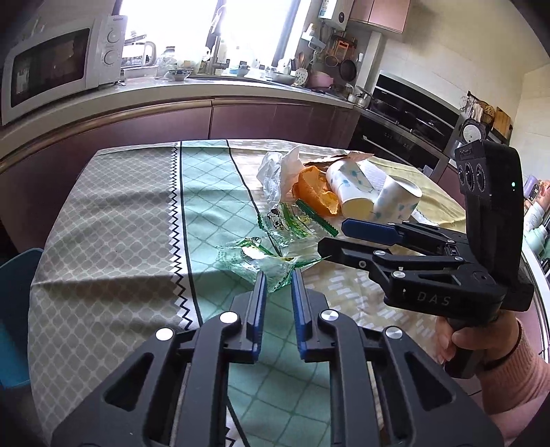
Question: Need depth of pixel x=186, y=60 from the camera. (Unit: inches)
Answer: About 29.5 in from the camera.

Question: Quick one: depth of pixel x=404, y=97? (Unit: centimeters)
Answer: 150.7 cm, roughly.

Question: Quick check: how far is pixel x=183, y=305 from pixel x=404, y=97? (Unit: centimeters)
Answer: Just about 228.2 cm.

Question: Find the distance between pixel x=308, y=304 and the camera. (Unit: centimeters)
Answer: I'd estimate 8.9 cm.

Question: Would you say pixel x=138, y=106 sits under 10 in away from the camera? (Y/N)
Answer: N

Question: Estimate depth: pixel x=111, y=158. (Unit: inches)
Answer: Roughly 9.7 in from the viewpoint.

